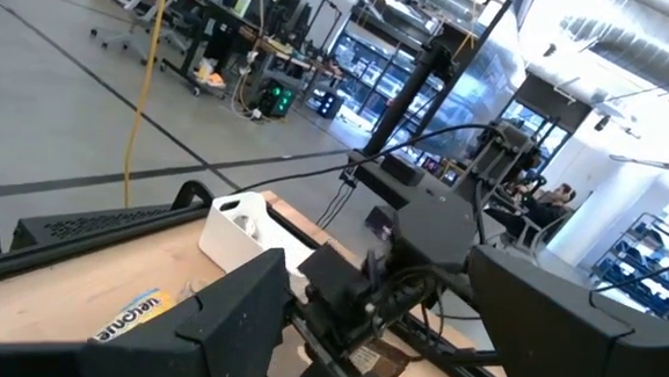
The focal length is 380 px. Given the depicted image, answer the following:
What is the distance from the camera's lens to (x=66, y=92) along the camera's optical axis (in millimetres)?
2695

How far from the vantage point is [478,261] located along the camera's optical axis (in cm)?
10.1

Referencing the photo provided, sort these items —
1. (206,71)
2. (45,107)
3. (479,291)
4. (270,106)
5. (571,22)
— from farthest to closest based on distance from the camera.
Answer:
(270,106), (206,71), (571,22), (45,107), (479,291)

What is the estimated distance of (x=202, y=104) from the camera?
158.62 inches

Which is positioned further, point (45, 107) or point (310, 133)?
point (310, 133)

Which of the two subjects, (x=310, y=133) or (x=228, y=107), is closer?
(x=228, y=107)

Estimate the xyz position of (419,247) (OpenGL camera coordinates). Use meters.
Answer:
(0.063, -0.044, -0.279)

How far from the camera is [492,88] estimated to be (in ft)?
4.10

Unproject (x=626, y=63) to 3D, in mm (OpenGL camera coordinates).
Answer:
(2852, 1221, -3593)

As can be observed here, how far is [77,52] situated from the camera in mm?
3408

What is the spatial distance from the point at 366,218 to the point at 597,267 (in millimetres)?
3236

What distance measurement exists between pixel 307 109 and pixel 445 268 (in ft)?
18.00

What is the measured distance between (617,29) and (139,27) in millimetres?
5092

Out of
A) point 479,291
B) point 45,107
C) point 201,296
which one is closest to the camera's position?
point 201,296

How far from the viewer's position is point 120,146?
8.098ft

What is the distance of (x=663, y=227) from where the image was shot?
427.0 centimetres

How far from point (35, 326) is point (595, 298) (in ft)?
1.53

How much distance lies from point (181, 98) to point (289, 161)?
1267mm

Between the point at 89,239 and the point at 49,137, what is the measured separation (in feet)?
7.07

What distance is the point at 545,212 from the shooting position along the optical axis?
4537 millimetres

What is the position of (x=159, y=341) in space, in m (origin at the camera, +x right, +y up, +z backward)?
(-0.027, -0.024, -0.058)

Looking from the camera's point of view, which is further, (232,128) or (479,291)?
(232,128)

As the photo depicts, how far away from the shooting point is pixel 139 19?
3807 mm
